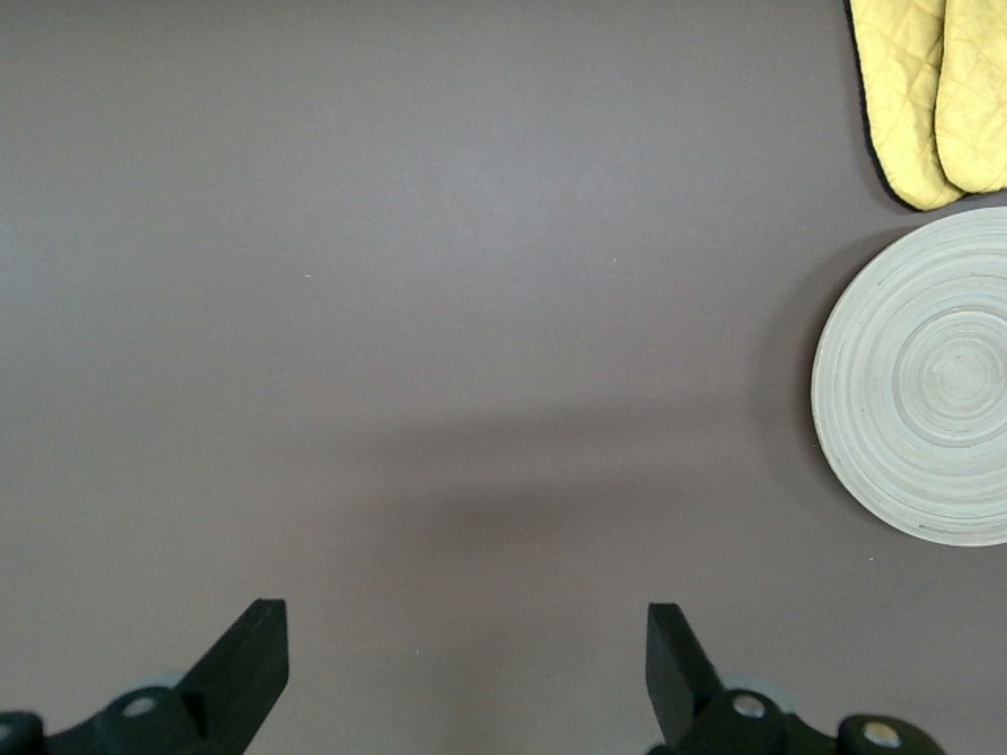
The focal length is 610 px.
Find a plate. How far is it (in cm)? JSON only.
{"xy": [910, 360], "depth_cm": 54.4}
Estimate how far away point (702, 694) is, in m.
0.113
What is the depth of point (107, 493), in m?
0.595
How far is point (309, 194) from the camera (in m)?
0.548
